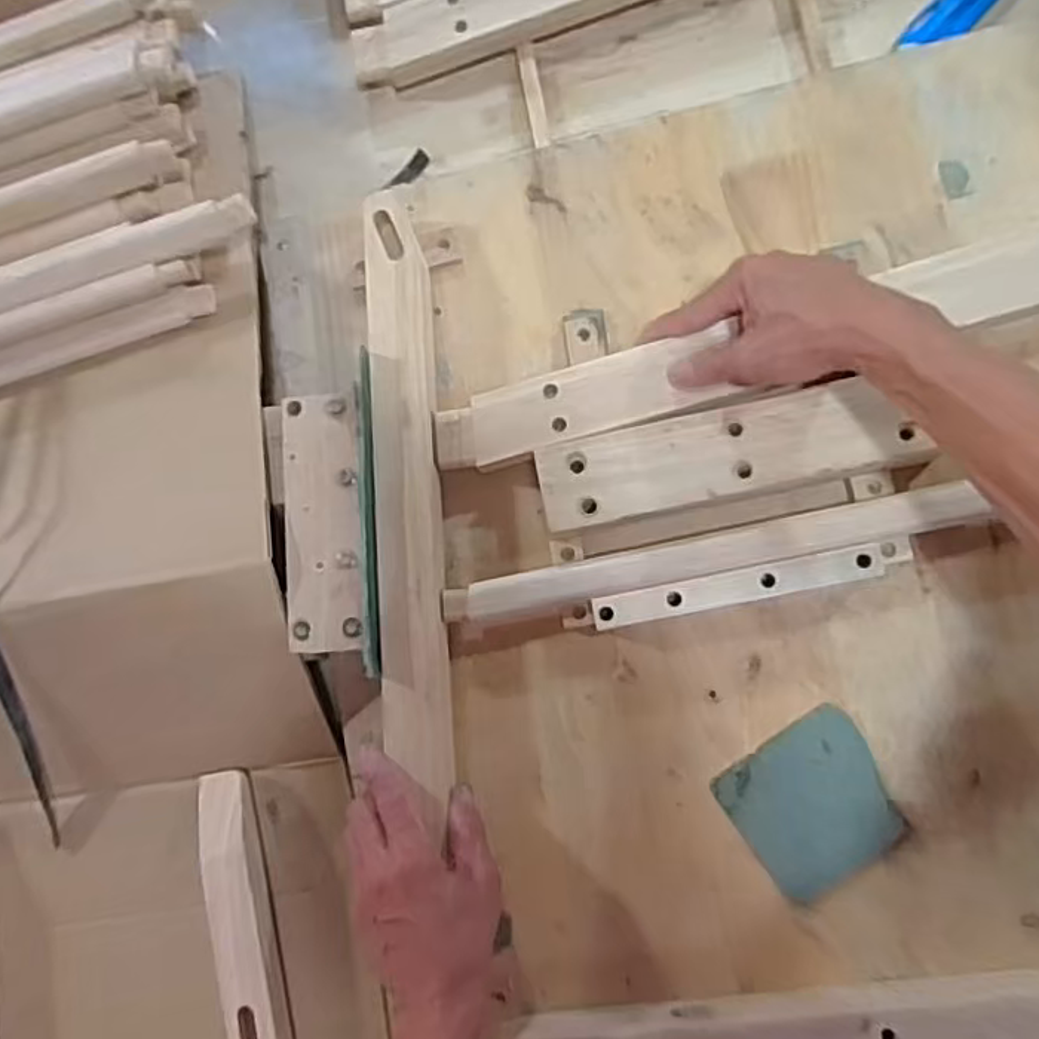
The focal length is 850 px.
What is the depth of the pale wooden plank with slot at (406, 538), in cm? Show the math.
Edge pixels: (389, 192), (422, 786)
Real size ≈ 40.5 cm
Size in the image = √((422 − 389)² + (786 − 192)²) = 595 px
Distance = focal length × real size ÷ size in the image = 850 × 40.5 ÷ 595 = 57.9 cm
